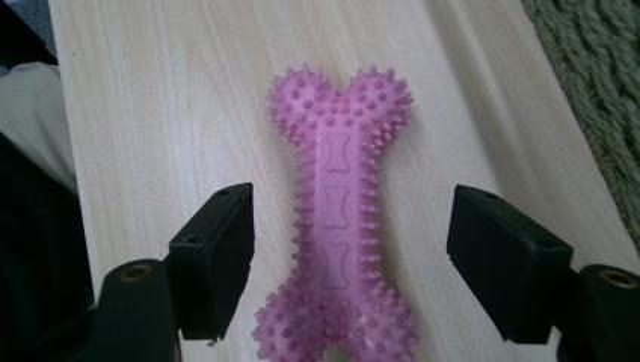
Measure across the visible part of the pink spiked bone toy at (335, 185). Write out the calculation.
Actual size ~ 9.3 cm
Edges: (335, 89), (335, 343)
Size in the image = 343 - 89 = 254 px
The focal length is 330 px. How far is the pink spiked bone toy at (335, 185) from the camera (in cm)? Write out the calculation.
Depth = focal length * actual size / size in the image = 330 * 9.3 / 254 = 12.1 cm
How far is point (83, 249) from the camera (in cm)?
24.5
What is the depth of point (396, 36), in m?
0.161
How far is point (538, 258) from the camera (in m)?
0.065
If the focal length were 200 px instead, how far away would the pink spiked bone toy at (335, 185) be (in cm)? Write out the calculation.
Depth = focal length * actual size / size in the image = 200 * 9.3 / 254 = 7.3 cm
